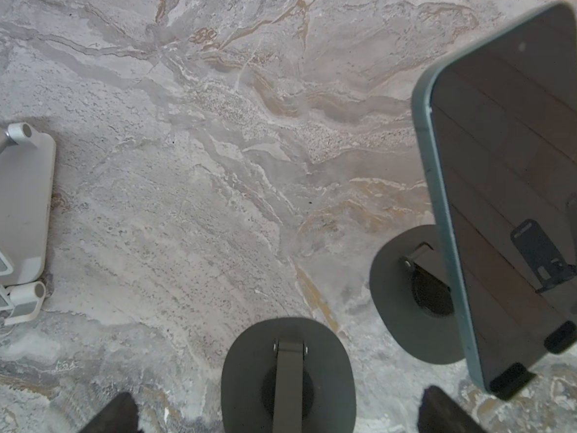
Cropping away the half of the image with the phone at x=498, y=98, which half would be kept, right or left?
Left

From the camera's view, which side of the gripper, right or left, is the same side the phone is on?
Right

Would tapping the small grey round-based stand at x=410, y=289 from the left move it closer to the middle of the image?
No

